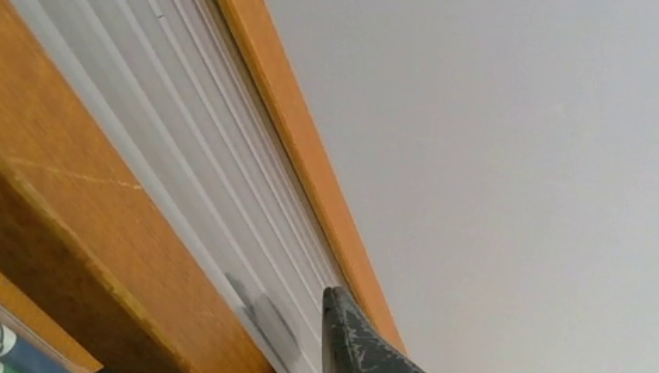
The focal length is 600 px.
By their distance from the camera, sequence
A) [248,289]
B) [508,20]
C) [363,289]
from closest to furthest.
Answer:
[248,289] → [363,289] → [508,20]

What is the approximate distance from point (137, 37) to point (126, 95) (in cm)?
1.2

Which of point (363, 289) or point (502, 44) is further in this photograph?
point (502, 44)

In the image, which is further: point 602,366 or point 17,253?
point 602,366

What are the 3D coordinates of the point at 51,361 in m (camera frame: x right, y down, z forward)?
(-0.103, 0.065, 0.216)

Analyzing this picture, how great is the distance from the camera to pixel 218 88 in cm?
12.2

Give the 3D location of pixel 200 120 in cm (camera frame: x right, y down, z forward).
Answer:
(-2.4, -1.2, 11.3)

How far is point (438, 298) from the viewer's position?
32.6 cm

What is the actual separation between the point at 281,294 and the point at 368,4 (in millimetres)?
159

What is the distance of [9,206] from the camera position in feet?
0.179

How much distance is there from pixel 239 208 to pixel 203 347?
50 millimetres

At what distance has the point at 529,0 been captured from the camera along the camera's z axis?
24.9cm

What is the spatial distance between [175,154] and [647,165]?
9.74 inches

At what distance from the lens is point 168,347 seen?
6.9cm

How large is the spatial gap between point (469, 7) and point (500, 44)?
2.1cm

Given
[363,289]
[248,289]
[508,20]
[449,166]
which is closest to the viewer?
[248,289]

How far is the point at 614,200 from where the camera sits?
29.1cm

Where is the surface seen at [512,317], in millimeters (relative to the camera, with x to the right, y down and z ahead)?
(99, 71, 329)

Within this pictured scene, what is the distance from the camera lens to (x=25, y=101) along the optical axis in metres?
0.056

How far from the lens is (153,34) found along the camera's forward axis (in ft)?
0.337

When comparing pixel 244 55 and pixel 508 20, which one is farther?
pixel 508 20

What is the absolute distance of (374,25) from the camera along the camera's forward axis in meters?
0.259
